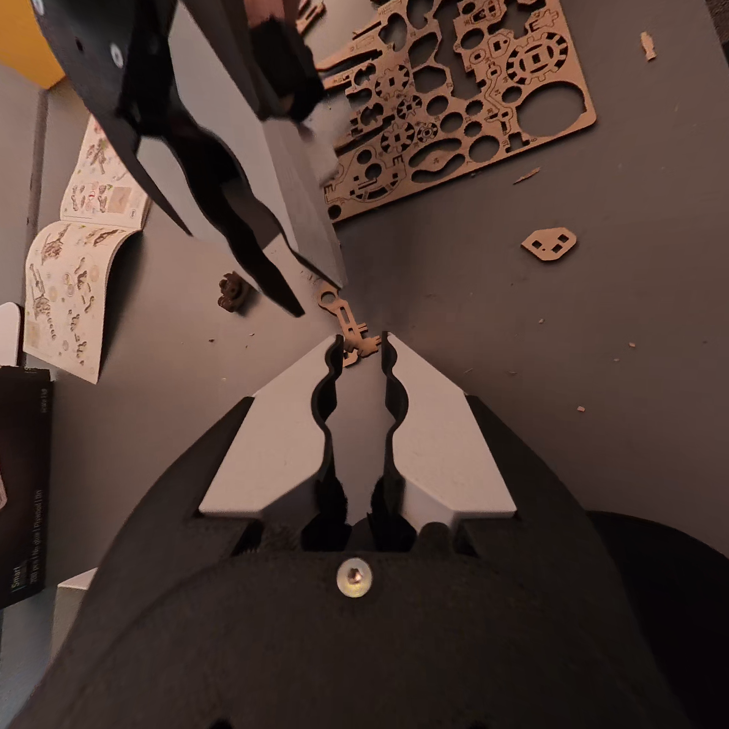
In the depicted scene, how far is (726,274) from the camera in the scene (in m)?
0.133

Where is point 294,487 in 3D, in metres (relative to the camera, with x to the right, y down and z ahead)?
(-0.016, 0.027, 0.068)

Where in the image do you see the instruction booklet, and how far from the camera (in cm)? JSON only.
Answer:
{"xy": [75, 252], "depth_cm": 28.9}

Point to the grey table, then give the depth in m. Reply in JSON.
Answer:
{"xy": [513, 355], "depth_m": 0.160}

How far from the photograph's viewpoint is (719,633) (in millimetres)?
108

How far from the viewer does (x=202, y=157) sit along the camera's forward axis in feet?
0.456

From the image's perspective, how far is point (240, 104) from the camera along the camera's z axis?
0.105 m

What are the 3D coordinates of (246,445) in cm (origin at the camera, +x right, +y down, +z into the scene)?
(-3.0, 2.1, 7.9)

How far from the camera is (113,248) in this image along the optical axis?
0.269 metres

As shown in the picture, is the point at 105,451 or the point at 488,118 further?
the point at 105,451

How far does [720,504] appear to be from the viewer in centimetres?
12.5

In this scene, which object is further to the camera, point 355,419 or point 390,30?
point 390,30

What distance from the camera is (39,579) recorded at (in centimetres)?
26.9

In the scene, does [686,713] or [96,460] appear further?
[96,460]

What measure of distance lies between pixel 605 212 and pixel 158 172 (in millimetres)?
217

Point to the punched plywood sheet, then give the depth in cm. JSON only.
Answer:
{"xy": [453, 98], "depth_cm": 18.5}

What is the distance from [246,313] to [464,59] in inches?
8.38

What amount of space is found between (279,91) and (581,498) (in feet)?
0.708

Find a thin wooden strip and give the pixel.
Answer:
[347,323]

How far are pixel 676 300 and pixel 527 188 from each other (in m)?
0.090

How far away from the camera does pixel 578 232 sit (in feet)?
0.512
